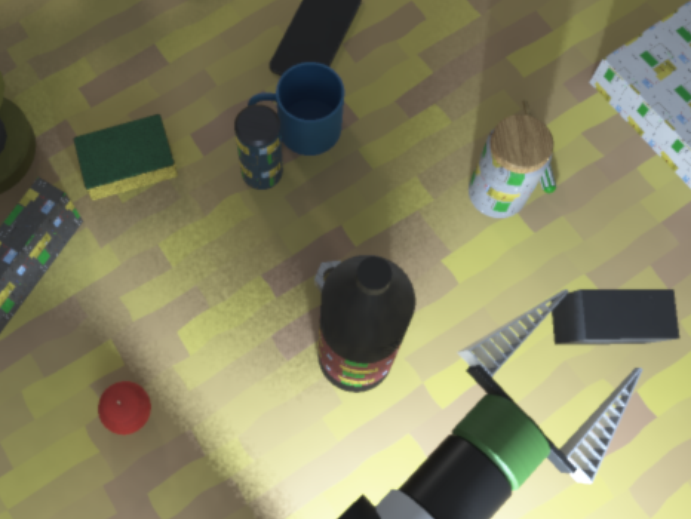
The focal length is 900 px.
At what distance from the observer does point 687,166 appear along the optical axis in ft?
3.728

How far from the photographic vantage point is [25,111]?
3.789 ft

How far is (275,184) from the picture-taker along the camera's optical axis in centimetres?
112.8

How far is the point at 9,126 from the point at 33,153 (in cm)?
4.4

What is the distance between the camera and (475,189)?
43.42 inches

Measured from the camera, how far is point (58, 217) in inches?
40.86

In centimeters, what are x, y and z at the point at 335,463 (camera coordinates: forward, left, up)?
(102.9, 1.2, -22.9)

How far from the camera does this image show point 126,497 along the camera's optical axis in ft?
3.299

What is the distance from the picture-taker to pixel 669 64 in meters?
1.146

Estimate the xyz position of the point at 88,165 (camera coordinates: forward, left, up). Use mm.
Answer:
(1090, 317, 116)

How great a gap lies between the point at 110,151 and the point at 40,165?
0.107 metres

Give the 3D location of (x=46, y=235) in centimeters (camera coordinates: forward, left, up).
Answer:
(103.4, 35.0, 2.8)

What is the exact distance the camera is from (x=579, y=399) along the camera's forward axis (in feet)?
3.496

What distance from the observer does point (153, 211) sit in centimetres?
111.7
